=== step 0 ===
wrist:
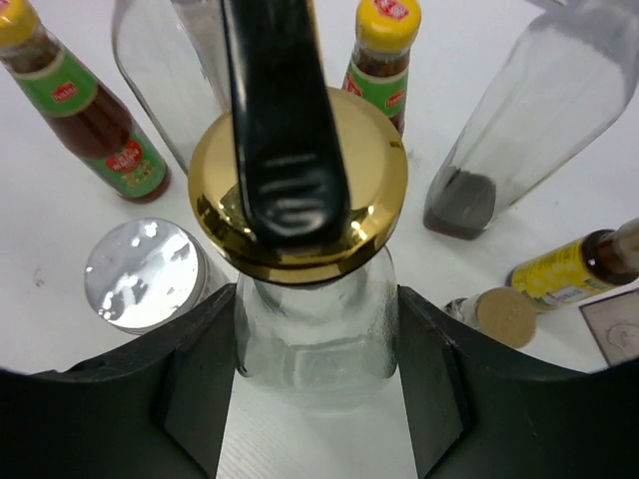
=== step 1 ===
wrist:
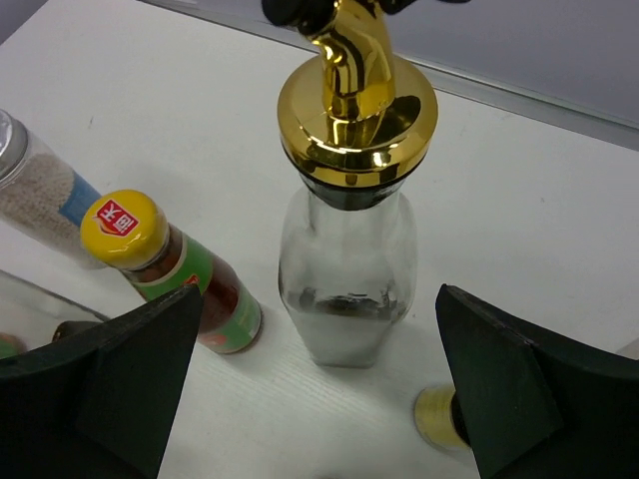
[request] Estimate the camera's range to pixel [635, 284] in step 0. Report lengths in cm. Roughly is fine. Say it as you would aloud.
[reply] thirty-one centimetres
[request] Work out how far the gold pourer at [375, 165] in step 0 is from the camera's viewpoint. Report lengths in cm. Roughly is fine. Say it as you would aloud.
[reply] eight centimetres
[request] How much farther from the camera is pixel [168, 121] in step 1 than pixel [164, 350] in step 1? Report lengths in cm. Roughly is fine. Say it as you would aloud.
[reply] thirty-one centimetres
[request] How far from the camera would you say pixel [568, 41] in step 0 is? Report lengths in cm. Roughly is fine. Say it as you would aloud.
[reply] eighteen centimetres
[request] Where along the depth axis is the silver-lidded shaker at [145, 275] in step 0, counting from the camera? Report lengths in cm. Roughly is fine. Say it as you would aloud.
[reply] nineteen centimetres
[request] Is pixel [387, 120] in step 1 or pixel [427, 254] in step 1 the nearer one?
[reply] pixel [387, 120] in step 1
